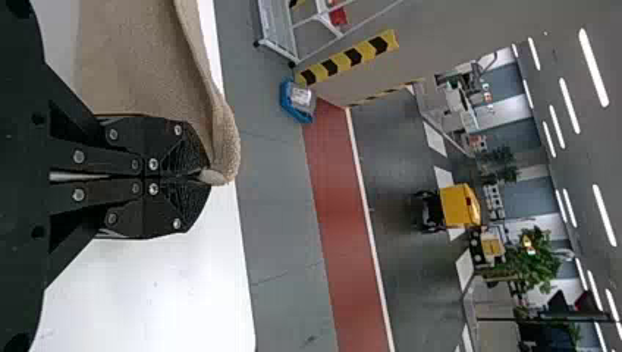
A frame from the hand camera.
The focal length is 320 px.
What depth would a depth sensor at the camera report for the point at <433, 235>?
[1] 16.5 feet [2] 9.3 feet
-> 1
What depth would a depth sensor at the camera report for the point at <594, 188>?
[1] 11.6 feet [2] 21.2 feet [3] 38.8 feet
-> 2
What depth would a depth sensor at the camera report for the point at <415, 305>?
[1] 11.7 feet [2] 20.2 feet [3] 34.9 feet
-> 1
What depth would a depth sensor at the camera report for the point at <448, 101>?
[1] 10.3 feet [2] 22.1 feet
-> 2
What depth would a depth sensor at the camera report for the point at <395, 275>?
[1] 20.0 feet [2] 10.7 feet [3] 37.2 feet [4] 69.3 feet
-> 2
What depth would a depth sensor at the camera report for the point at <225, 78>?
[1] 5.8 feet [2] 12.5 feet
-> 1
